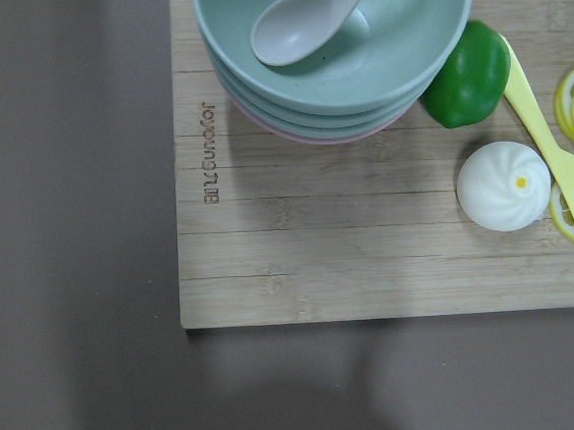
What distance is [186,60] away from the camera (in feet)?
1.08

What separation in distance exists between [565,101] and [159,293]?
31.4 cm

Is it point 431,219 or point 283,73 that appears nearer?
point 283,73

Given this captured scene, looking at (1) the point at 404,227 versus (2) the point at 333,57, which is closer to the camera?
(2) the point at 333,57

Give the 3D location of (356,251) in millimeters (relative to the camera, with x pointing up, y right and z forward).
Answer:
(-25, 48, 322)

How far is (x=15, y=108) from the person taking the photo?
13.44 inches

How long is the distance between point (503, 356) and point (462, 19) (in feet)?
0.78

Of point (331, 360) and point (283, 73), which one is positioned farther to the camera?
point (331, 360)

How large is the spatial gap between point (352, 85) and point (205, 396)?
23.1 centimetres

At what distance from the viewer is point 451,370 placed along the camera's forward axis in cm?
33.3

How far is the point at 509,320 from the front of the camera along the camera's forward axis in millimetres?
335

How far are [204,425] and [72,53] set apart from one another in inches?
11.04

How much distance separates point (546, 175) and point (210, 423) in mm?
280

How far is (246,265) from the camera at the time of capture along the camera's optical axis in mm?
320

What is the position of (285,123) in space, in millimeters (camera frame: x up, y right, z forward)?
(48, 0, 248)

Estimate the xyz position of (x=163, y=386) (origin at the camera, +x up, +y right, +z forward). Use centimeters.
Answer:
(-12.0, -8.6, 33.1)

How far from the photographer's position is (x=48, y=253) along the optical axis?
1.101 ft

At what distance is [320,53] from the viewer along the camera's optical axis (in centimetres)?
27.2

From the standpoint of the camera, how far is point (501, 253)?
32.4 cm

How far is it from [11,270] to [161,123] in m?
0.15

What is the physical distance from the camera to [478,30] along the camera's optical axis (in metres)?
0.29
